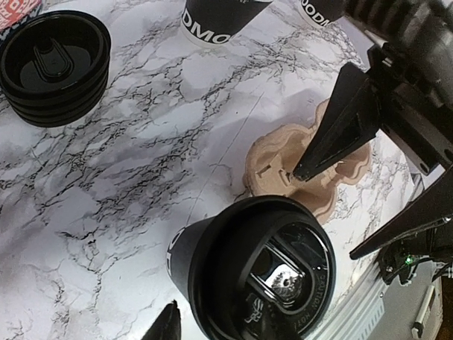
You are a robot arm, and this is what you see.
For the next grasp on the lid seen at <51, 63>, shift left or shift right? Left.
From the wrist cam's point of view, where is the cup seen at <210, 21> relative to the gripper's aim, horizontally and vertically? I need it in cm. 1.0 cm left, 14.3 cm up.
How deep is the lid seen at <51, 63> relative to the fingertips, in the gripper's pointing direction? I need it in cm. Roughly 10.8 cm.
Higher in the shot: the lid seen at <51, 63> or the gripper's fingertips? The lid seen at <51, 63>.
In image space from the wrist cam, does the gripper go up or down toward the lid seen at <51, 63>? Up.
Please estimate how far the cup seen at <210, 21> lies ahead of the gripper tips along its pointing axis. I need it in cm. Roughly 19.9 cm.
